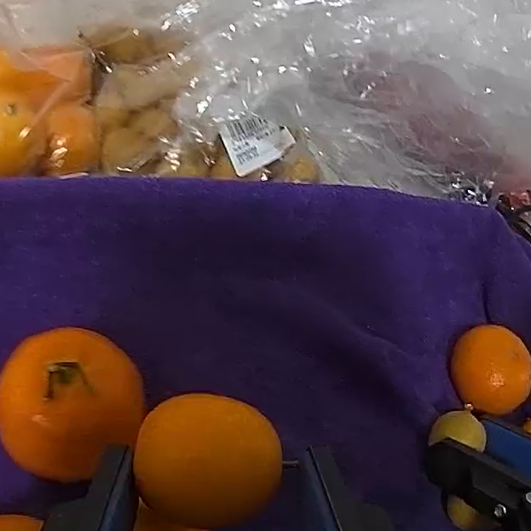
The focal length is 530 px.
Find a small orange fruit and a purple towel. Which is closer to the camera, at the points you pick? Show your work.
Small orange fruit: at (209, 456), depth ~ 10.3 cm
Purple towel: at (322, 306), depth ~ 21.3 cm
Depths: 10.3 < 21.3
Closer to the camera: small orange fruit
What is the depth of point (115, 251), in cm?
18.1
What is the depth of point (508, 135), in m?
0.23
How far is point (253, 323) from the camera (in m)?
0.20
